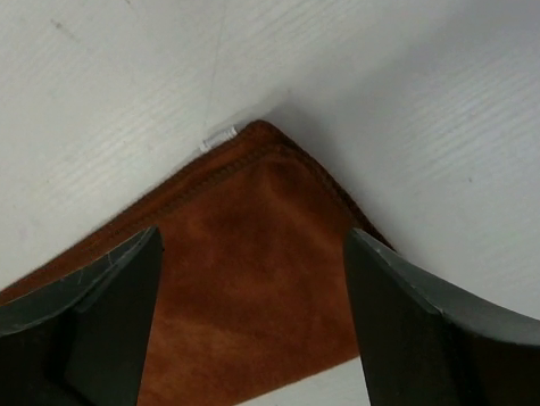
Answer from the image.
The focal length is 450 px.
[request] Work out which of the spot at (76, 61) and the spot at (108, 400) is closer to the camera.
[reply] The spot at (108, 400)
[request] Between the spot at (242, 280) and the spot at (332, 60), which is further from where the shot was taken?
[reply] The spot at (242, 280)
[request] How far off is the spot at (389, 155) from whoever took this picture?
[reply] About 8.8 inches
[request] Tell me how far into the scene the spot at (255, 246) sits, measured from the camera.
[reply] About 9.9 inches
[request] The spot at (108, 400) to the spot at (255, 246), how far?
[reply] About 6.2 inches
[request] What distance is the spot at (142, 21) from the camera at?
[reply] About 8.7 inches
